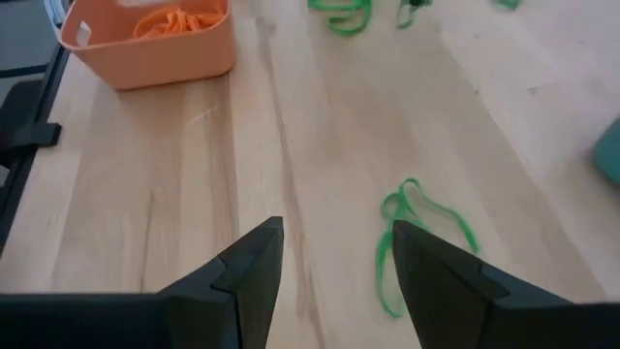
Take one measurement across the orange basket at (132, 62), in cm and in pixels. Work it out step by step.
Physical size ≈ 14.6 cm
Opposite edges: (63, 44), (233, 44)
Size in the image = 233 − 63 = 170 px
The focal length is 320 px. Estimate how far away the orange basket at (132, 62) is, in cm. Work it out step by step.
Depth = focal length × physical size ÷ size in the image = 320 × 14.6 ÷ 170 = 27.5 cm
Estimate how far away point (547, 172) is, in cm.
25.1
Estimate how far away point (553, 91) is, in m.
0.294
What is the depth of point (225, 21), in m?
0.281
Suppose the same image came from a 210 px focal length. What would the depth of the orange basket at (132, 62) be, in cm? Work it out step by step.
Depth = focal length × physical size ÷ size in the image = 210 × 14.6 ÷ 170 = 18.0 cm
